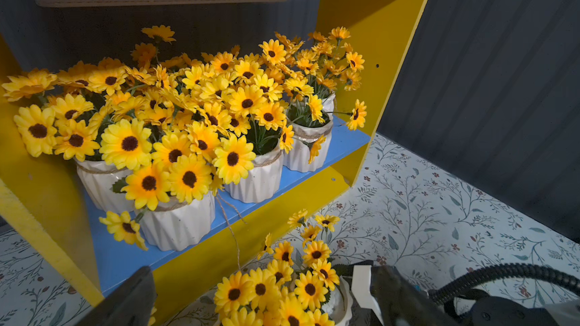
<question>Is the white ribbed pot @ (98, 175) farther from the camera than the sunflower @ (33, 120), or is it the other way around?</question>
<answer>white ribbed pot</answer>
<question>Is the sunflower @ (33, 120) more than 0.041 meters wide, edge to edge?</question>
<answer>no</answer>
